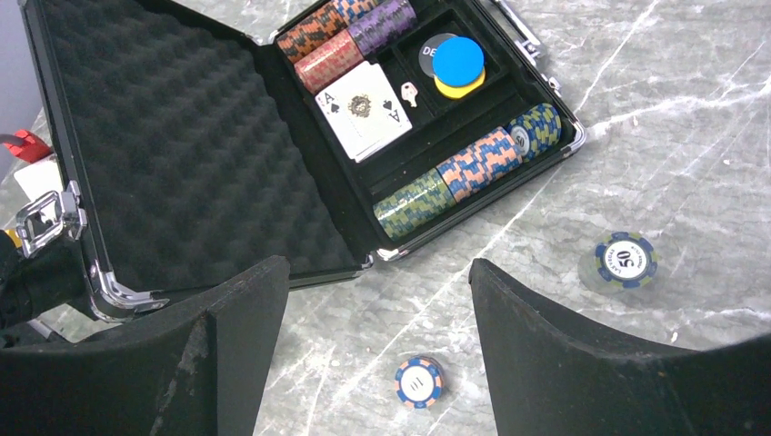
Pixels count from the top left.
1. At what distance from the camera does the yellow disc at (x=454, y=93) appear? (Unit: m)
about 0.392 m
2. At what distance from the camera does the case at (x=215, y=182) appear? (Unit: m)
about 0.291 m
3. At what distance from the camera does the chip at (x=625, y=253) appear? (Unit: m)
about 0.275 m
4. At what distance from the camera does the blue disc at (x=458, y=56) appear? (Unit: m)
about 0.389 m
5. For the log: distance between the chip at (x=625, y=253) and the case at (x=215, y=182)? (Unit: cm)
about 29.9 cm
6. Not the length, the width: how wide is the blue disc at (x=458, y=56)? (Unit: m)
about 0.050 m
